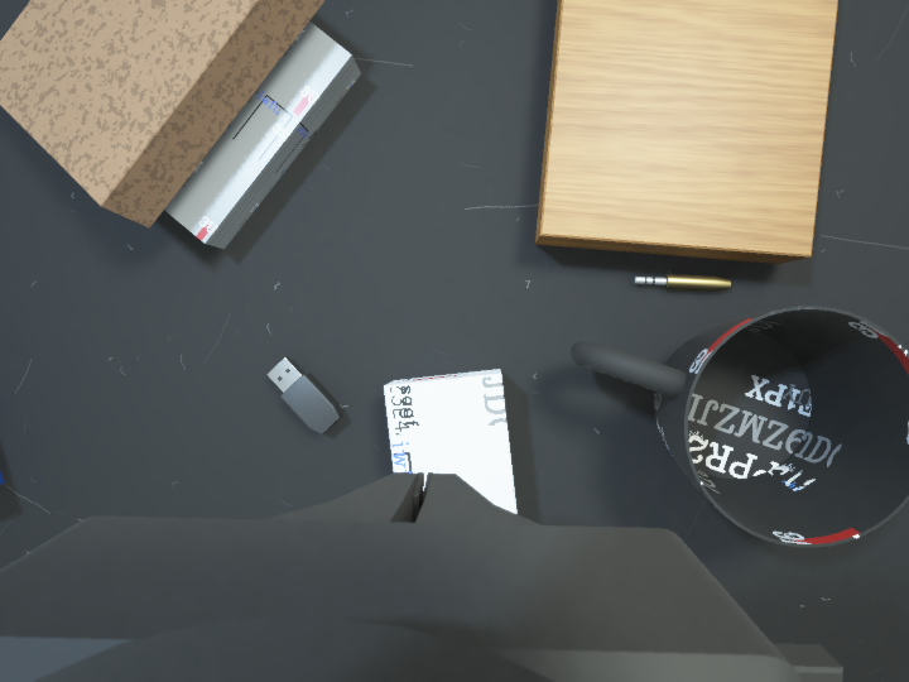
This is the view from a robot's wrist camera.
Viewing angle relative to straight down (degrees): 4°
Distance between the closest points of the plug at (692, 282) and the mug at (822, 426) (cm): 1.7 cm
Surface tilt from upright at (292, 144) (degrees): 0°
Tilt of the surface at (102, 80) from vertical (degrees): 74°
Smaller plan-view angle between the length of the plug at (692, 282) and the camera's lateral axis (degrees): 3°
